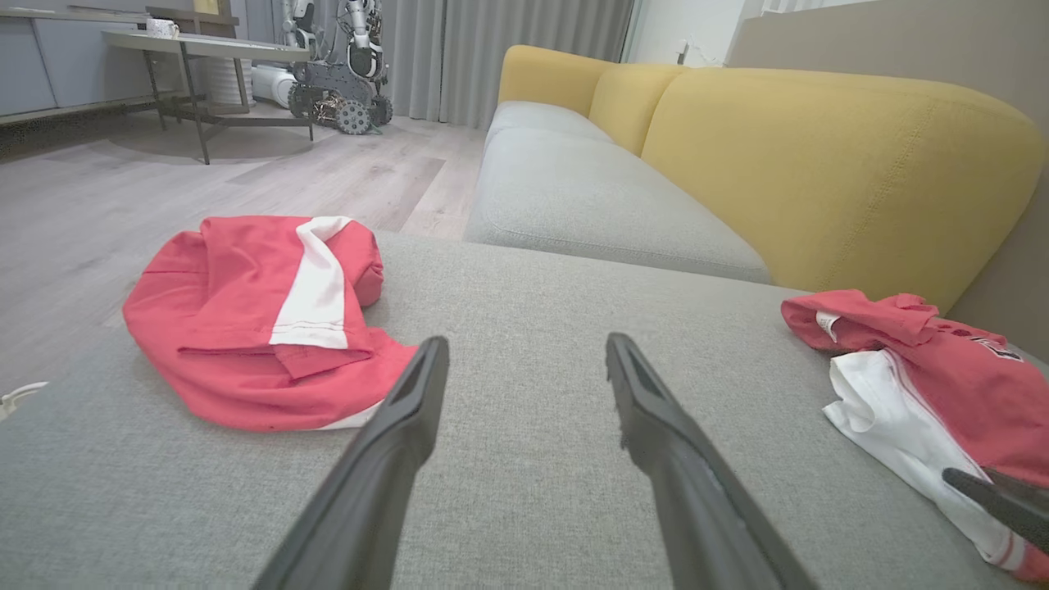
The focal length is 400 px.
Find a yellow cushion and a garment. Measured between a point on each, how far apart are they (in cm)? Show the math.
Yellow cushion: at (865, 173), depth ~ 62.1 cm
Garment: at (256, 285), depth ~ 26.2 cm
Difference across the image ~ 75.1 cm
Depth difference = 62.1 - 26.2 = 35.9 cm
Total distance = sqrt(difference across the image**2 + depth difference**2) = sqrt(75.1**2 + 35.9**2) = 83.2 cm
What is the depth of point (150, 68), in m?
1.813
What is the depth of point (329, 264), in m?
0.287
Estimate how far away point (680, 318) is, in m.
0.391
